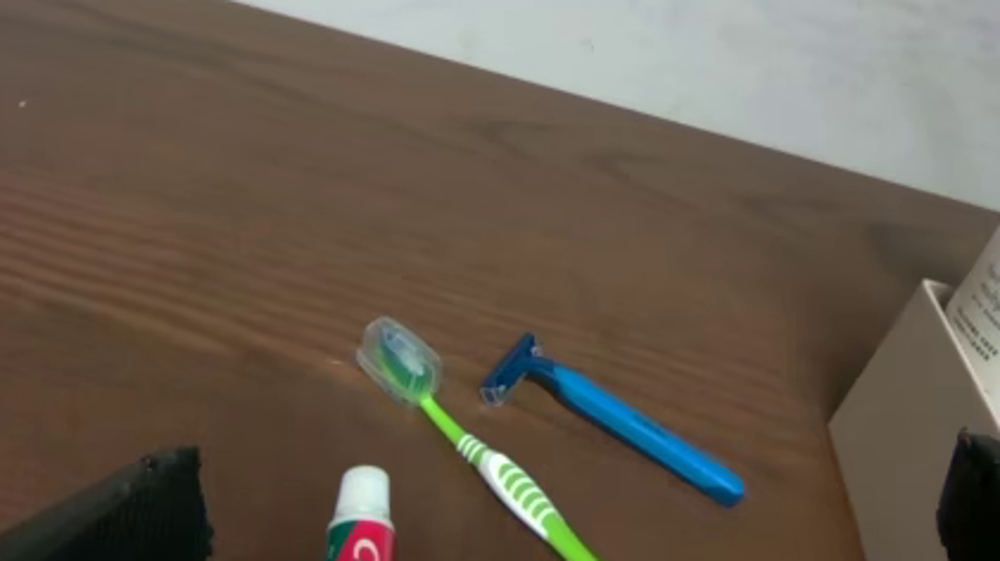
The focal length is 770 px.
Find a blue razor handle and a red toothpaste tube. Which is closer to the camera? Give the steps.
Blue razor handle: at (583, 395), depth ≈ 32.7 cm
Red toothpaste tube: at (359, 531), depth ≈ 23.9 cm
Compare the depths: 23.9 < 32.7
Closer to the camera: red toothpaste tube
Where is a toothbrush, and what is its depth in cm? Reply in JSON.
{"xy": [397, 360], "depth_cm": 31.5}
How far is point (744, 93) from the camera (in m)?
0.615
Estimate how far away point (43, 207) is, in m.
0.353
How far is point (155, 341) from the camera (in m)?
0.308
